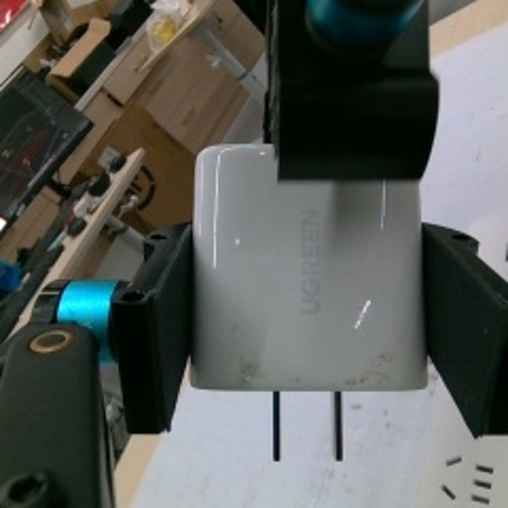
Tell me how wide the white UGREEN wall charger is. 4.2 centimeters
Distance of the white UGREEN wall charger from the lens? 8.4 centimeters
